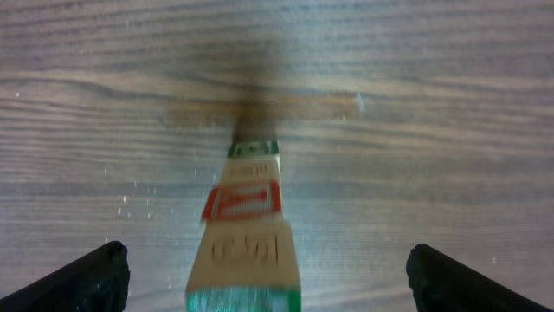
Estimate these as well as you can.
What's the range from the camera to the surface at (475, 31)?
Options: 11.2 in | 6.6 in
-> 6.6 in
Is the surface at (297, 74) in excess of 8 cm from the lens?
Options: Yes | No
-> Yes
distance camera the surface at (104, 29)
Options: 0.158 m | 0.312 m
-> 0.158 m
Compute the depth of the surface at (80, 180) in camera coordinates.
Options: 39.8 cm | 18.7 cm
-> 18.7 cm
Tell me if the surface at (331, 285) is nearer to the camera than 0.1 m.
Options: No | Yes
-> No
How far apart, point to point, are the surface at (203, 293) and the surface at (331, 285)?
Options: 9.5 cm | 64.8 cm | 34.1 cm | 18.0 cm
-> 18.0 cm
